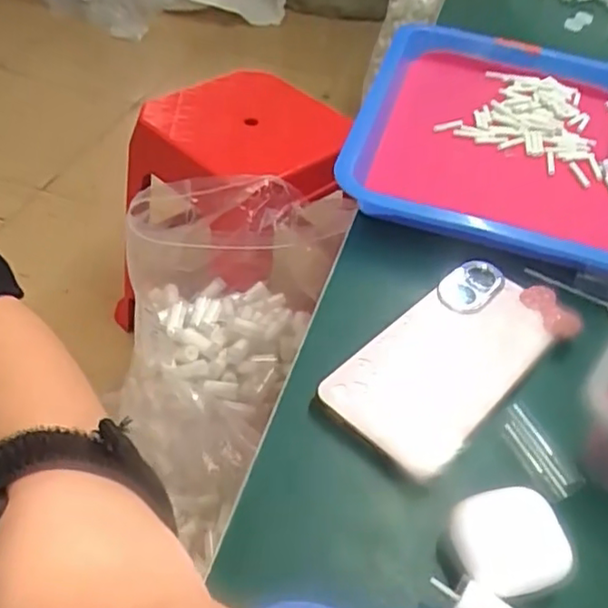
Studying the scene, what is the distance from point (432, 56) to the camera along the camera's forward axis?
0.631 meters

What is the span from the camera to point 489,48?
2.165 feet

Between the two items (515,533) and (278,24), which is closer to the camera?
(515,533)

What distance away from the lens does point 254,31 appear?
2381 mm

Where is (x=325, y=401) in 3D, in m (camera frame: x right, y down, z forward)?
(0.011, 0.051, 0.334)

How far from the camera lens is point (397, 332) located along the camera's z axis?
0.372 meters

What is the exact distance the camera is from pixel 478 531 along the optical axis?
0.279 metres

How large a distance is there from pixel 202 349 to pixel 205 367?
2.1 cm

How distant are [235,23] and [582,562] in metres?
2.321

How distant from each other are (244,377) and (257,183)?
0.287 m

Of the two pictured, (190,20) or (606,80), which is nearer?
(606,80)

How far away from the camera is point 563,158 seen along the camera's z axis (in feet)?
1.766

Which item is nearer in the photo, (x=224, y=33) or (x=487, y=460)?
(x=487, y=460)

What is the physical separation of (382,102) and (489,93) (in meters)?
0.126

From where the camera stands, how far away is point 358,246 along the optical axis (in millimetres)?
450

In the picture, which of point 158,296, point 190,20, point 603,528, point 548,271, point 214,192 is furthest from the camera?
point 190,20

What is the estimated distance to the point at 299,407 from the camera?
34.5 cm

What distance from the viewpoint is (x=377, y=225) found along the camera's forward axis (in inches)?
17.94

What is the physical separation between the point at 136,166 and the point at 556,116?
2.256ft

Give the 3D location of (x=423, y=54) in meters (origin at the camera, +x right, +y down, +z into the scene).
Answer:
(0.120, -0.251, 0.641)

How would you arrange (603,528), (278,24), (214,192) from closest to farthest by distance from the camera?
1. (603,528)
2. (214,192)
3. (278,24)

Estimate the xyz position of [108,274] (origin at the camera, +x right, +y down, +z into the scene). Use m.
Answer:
(-0.420, -0.063, 1.363)

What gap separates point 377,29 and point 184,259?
150.5cm
